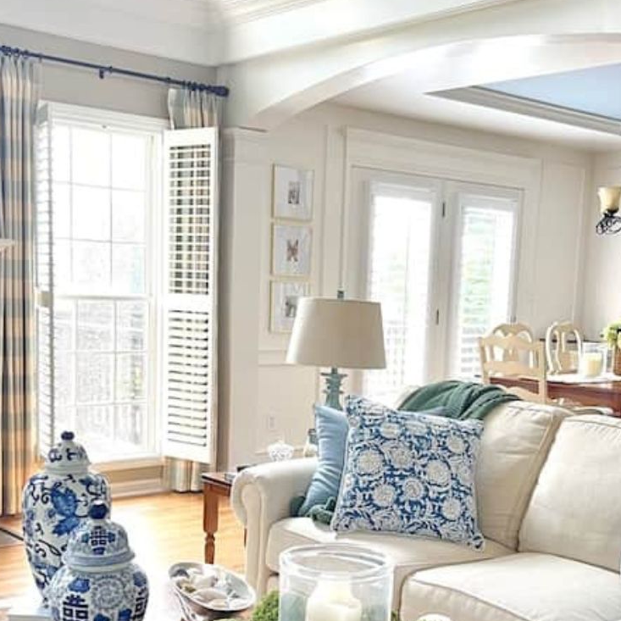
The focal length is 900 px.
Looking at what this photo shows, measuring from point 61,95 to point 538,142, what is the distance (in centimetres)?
407

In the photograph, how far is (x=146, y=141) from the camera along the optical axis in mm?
5245

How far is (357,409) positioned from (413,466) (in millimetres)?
280

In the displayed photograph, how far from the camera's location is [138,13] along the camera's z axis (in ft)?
16.3

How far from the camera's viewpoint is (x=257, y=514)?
3.08 meters

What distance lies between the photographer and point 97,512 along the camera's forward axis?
174cm

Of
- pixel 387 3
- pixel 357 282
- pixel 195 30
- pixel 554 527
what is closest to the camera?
pixel 554 527

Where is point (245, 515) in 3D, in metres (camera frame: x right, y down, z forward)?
(-0.23, 0.72, 3.13)

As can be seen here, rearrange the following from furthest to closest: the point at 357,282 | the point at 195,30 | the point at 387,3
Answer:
the point at 357,282
the point at 195,30
the point at 387,3

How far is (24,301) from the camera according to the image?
4592 mm

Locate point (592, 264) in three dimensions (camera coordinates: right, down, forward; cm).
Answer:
(247, -40, 777)

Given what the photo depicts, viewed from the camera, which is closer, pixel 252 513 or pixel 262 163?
pixel 252 513

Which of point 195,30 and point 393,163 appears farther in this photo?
point 393,163

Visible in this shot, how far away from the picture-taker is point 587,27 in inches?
139

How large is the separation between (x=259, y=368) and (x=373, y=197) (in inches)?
59.5

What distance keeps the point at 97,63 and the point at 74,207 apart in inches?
30.3

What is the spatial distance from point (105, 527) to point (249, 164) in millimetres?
3841

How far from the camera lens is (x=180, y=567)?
2159mm

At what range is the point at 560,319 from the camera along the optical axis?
7717mm

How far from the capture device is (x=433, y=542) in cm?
281

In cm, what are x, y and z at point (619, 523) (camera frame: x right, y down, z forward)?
(92, 63, 259)

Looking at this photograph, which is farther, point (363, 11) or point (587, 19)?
point (363, 11)

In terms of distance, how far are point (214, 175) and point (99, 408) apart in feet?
4.85
